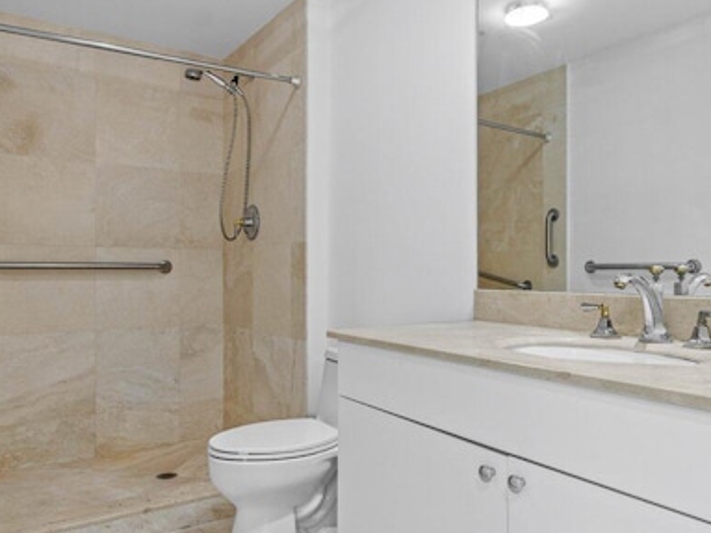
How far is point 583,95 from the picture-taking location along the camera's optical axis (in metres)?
1.60

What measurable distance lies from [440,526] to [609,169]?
39.3 inches

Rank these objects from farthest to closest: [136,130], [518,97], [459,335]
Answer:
1. [136,130]
2. [518,97]
3. [459,335]

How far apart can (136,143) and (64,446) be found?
5.12 feet

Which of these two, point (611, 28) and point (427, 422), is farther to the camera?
point (611, 28)

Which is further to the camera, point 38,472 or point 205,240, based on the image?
point 205,240

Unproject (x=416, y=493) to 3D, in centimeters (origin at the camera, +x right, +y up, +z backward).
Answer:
(13, -48, -121)

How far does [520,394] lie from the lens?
99 centimetres

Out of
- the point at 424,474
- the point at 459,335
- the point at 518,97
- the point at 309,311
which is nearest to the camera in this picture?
the point at 424,474

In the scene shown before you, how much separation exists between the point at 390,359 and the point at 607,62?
0.98 metres

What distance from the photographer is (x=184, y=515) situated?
2197 millimetres

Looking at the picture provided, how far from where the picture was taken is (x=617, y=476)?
83 centimetres

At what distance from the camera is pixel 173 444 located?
9.97 ft

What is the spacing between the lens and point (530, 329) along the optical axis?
1610 millimetres

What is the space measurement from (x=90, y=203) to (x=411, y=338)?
7.16 ft

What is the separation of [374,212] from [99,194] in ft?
5.03

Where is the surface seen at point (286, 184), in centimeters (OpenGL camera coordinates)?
(-31, 36, -262)

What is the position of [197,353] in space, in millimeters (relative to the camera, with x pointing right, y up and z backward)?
(-868, -482, -3156)

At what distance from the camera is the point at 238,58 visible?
314cm

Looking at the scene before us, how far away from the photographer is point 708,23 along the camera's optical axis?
52.5 inches

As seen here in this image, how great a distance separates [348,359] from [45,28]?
2455 millimetres

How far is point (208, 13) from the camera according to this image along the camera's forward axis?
2732 mm
